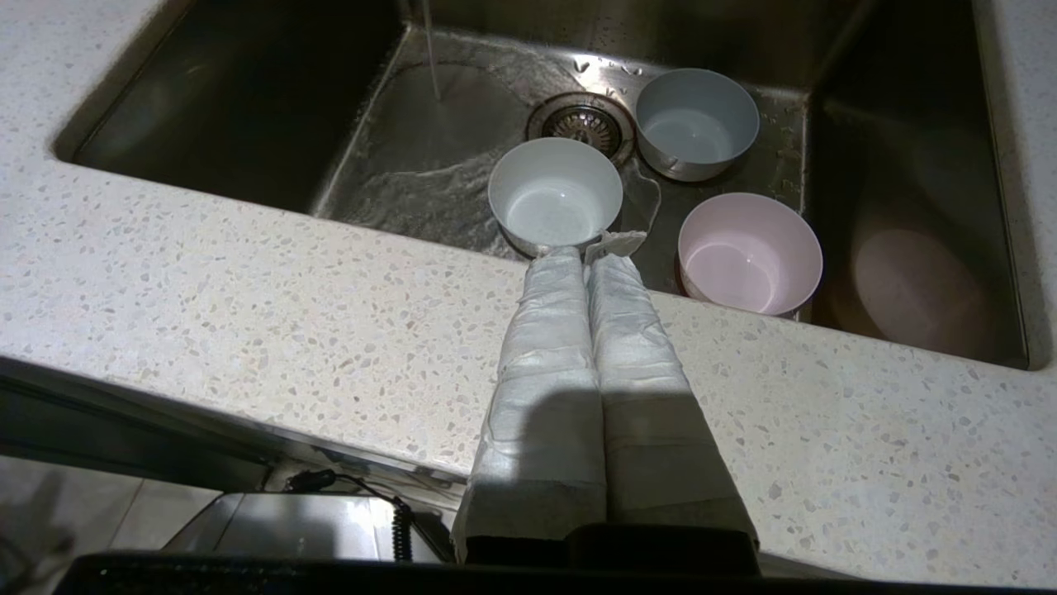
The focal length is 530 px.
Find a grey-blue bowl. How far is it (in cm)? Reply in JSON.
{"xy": [695, 121], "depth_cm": 57.6}
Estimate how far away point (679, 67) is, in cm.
60.4
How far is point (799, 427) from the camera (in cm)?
21.1
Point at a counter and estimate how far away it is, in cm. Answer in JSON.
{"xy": [248, 282], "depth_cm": 23.6}
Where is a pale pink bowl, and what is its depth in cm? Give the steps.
Pixel: (749, 254)
Edge pixels: (679, 236), (822, 268)
Span in pixels = √((822 - 679)² + (268 - 236)²) = 147 px
Actual span ≈ 13.3 cm
Depth = focal length × actual span / span in pixels = 530 × 13.3 / 147 = 48.0 cm
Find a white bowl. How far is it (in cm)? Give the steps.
Pixel: (555, 195)
Edge pixels: (490, 206), (621, 180)
Span in pixels = √((621 - 490)² + (206 - 180)²) = 134 px
Actual span ≈ 12.8 cm
Depth = focal length × actual span / span in pixels = 530 × 12.8 / 134 = 50.6 cm
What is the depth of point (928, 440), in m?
0.21
